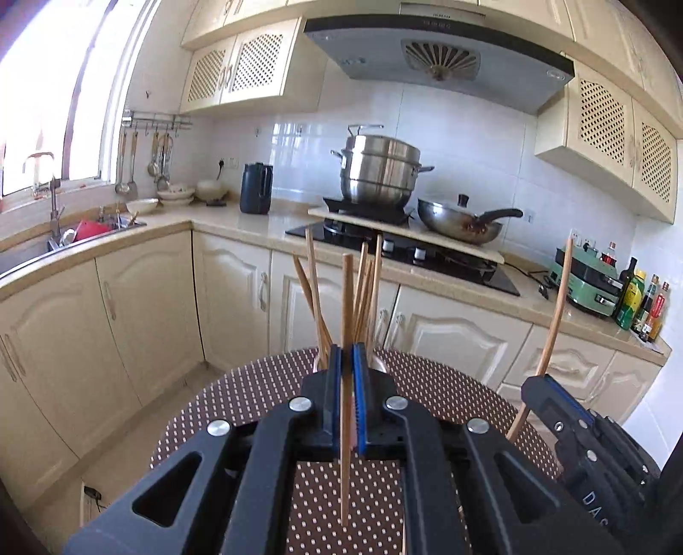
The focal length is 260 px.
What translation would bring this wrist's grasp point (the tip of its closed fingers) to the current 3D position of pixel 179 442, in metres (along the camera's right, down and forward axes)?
(-0.202, 0.158, 0.102)

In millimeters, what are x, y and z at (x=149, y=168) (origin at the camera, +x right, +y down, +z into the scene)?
(-1055, -634, 1030)

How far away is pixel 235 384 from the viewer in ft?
1.155

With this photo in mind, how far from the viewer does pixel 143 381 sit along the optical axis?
78.8cm

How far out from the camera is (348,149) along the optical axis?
824 millimetres

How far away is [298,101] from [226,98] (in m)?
0.374

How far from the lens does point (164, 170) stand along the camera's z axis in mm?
1126

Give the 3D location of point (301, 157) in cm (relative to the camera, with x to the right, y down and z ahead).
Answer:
(-22.3, -67.6, 125.5)

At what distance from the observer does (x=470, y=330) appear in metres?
0.663

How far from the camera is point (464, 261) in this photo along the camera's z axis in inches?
32.79

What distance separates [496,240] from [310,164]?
3.249 ft

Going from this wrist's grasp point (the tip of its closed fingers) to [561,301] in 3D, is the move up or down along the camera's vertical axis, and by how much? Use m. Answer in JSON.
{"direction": "up", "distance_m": 0.025}

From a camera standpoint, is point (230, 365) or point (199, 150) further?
point (199, 150)

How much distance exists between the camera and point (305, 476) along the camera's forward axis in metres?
0.240

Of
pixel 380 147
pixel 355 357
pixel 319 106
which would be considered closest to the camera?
pixel 355 357

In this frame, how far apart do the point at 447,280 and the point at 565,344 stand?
43.8 cm

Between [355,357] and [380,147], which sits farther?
[380,147]

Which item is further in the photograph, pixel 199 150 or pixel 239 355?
pixel 199 150

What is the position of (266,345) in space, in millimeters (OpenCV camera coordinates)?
(-297, 230, 961)

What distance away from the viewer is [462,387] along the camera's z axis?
417mm

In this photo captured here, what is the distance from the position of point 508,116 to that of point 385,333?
43.56 inches

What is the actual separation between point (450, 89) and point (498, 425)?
1.273m

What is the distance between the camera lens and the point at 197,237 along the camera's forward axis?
898 millimetres

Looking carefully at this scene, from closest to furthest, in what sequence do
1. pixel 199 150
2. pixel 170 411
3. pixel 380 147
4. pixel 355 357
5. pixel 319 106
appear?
pixel 355 357, pixel 380 147, pixel 170 411, pixel 319 106, pixel 199 150

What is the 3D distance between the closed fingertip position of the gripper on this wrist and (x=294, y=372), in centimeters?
30.3

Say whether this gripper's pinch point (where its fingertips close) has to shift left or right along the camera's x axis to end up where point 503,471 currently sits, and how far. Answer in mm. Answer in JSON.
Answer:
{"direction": "right", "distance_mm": 46}

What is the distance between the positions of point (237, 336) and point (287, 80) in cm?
110.0
